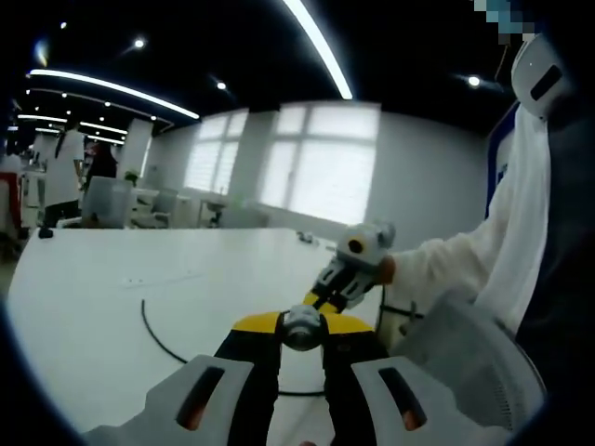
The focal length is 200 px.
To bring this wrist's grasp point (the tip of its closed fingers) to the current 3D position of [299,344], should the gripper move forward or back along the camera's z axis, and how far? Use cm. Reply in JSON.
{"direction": "back", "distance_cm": 2.7}

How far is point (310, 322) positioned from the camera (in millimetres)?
92

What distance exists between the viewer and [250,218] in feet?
6.317

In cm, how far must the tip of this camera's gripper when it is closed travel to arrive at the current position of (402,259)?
28.6

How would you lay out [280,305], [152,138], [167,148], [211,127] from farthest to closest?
[152,138], [167,148], [211,127], [280,305]

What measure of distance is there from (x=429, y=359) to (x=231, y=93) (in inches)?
155.48

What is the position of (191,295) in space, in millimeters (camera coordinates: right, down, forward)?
(-302, 201, 466)

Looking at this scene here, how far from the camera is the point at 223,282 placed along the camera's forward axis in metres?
0.603

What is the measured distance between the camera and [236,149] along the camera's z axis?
122.50 inches

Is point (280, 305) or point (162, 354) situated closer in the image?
point (162, 354)

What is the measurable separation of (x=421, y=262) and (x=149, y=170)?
6.272m

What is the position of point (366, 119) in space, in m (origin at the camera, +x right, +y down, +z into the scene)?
(0.904, -1.404, 2.271)

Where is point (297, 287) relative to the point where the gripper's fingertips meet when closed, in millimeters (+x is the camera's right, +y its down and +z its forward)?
(-10, 184, 601)

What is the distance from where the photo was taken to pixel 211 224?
9.871 feet

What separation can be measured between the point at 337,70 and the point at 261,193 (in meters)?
2.017

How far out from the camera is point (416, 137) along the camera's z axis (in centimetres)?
199.7

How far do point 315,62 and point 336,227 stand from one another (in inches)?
87.50

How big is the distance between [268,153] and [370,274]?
287.8 centimetres

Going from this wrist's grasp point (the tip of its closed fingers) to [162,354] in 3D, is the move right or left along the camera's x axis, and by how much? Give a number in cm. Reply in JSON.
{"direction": "left", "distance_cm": 25.1}

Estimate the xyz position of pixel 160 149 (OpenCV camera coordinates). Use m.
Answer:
(-3.965, -2.120, 4.266)

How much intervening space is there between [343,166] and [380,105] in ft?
3.500

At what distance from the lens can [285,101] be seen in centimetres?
274.4

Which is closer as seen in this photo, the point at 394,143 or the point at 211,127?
the point at 394,143

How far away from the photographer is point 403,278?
0.320m

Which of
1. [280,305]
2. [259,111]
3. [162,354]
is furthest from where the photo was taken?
[259,111]

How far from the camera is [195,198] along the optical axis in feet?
11.355
